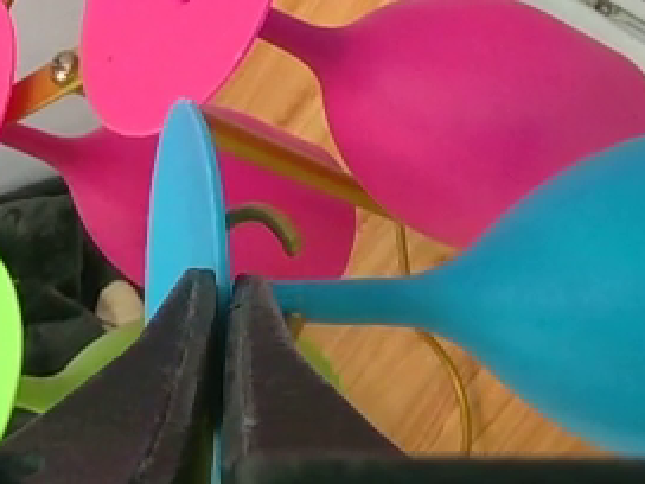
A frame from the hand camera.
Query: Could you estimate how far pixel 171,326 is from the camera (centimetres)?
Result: 11.6 cm.
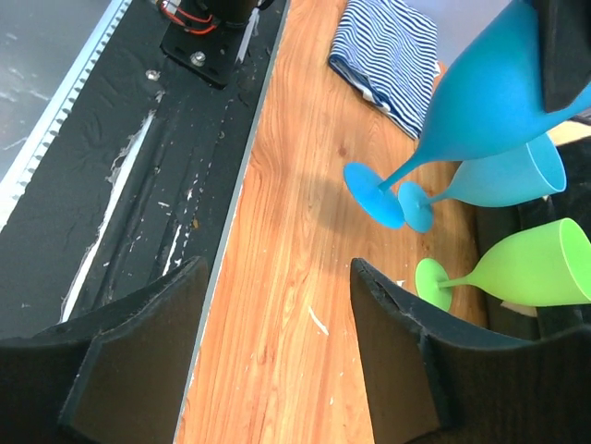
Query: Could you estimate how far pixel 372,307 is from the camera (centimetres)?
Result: 10.6 cm.
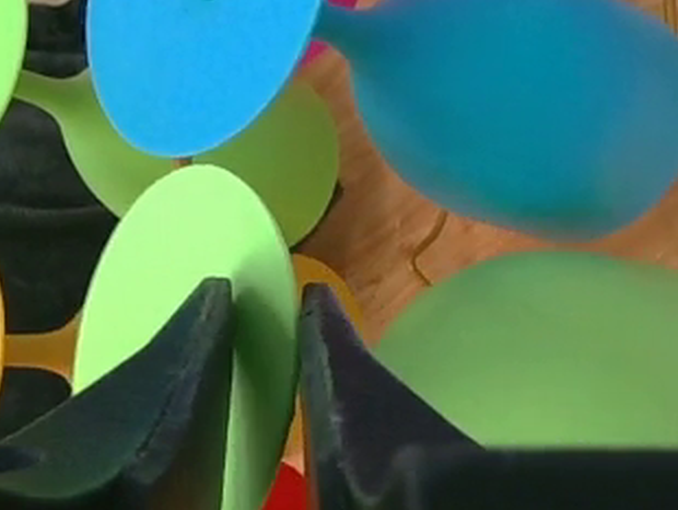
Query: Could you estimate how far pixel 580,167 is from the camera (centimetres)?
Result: 23.9 cm.
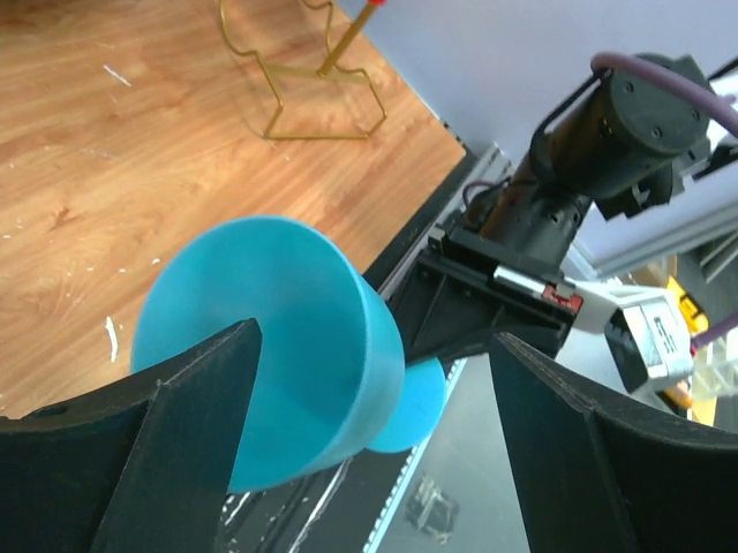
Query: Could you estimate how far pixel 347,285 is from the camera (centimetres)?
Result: 15.1 cm.
